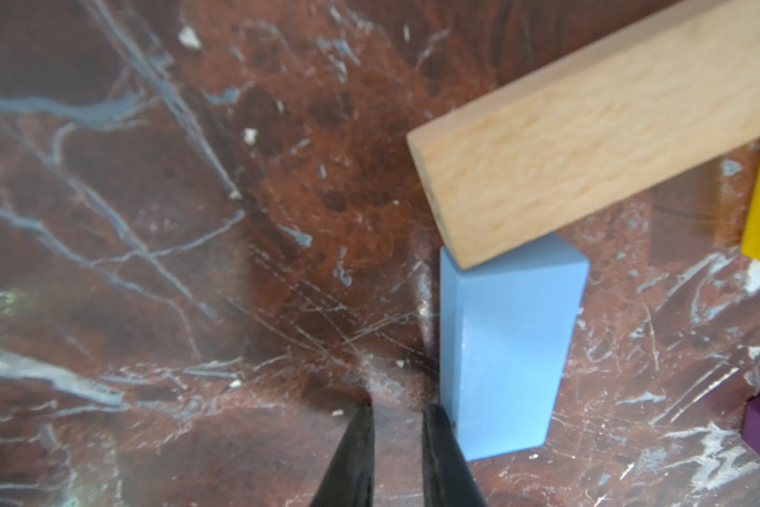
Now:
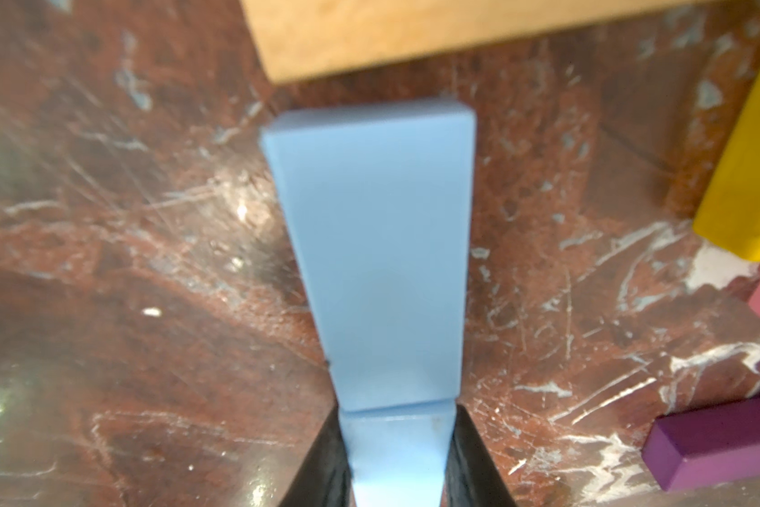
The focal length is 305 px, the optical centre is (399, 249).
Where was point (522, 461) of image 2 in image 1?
[631, 465]
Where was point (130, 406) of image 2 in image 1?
[314, 487]
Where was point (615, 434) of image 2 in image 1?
[711, 422]
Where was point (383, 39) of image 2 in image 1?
[529, 232]
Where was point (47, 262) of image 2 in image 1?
[273, 395]
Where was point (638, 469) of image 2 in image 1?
[741, 450]
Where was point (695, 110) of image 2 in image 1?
[722, 178]
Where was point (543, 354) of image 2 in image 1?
[636, 371]
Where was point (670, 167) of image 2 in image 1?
[712, 217]
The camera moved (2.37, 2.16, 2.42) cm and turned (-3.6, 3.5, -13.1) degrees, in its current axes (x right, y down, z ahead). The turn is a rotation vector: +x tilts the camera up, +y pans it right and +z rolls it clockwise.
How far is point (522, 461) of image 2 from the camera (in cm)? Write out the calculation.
Same point in image 1: (631, 465)
Lens distortion: small, but non-square pixels can throw off triangulation
Depth ≈ 12.8 cm
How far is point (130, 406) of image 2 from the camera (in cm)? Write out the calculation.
Same point in image 1: (314, 487)
Lens distortion: small, but non-square pixels can throw off triangulation
Depth ≈ 8.8 cm
